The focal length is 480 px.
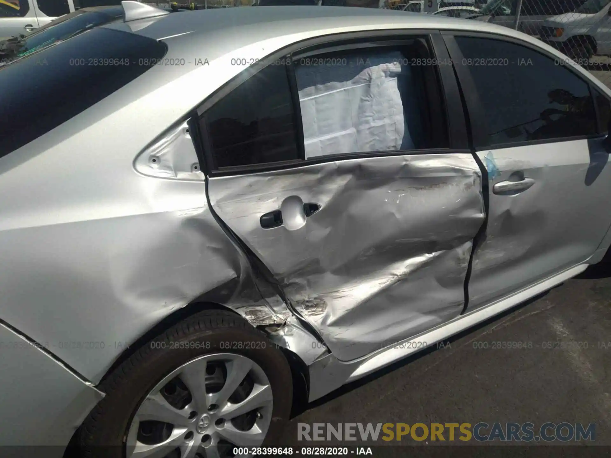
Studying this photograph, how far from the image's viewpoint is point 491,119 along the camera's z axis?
91.3 inches

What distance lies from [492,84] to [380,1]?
13.0m

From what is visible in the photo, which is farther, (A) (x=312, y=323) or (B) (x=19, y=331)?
(A) (x=312, y=323)

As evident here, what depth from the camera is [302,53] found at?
5.99ft

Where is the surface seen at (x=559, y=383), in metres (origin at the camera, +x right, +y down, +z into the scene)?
(1.35, 0.82, 2.52)

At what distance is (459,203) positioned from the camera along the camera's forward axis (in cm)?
214

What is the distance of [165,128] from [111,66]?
373 millimetres

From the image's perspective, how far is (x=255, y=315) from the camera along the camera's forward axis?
1.81 meters

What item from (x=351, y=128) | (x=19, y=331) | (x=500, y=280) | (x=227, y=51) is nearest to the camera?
(x=19, y=331)

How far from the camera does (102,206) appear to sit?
1424 mm

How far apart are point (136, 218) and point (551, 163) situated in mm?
2044

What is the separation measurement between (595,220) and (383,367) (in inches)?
65.8

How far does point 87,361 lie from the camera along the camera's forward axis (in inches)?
56.4

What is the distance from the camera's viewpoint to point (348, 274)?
6.55 feet

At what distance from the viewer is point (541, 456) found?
83.8 inches

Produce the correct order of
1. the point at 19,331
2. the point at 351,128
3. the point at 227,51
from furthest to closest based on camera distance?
the point at 351,128
the point at 227,51
the point at 19,331

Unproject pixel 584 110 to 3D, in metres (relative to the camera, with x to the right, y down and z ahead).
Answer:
(1.59, -0.68, 2.71)

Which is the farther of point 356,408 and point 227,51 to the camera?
point 356,408

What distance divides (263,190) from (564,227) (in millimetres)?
1876

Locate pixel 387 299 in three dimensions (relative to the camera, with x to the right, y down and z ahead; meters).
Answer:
(0.37, 0.32, 2.12)

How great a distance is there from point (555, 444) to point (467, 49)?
74.5 inches

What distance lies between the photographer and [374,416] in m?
2.30
